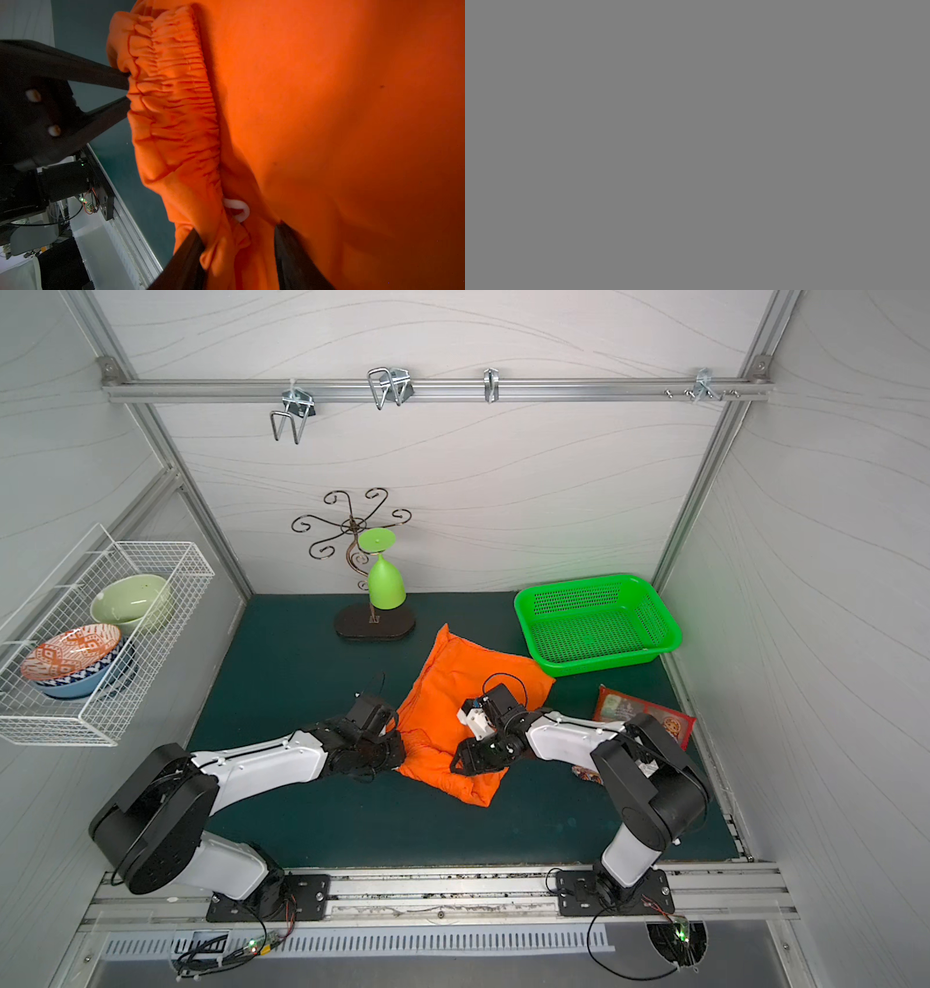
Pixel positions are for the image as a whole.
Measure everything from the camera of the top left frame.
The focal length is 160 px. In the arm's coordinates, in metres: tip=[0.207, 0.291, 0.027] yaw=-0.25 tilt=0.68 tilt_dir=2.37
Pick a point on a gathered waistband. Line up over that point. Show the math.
Gathered waistband: at (175, 87)
Where the gripper would land: (234, 236)
Error right in the image ≈ -0.037 m
Error up in the image ≈ 0.080 m
Image right, in the arm's axes = (cos(yaw), sin(yaw)) = (cos(-0.25), sin(-0.25)) = (0.969, -0.247)
Image up, in the arm's axes = (-sin(yaw), cos(yaw)) = (0.247, 0.969)
Move = error right × image right + error up × image up = -0.037 × (0.969, -0.247) + 0.080 × (0.247, 0.969) = (-0.016, 0.087) m
Goal = tip + move = (0.207, 0.291) + (-0.016, 0.087) = (0.191, 0.378) m
Distance to move = √((-0.016)² + 0.087²) = 0.088 m
Lined up before the move (within 0.02 m)? 0.088 ≥ 0.02, so no
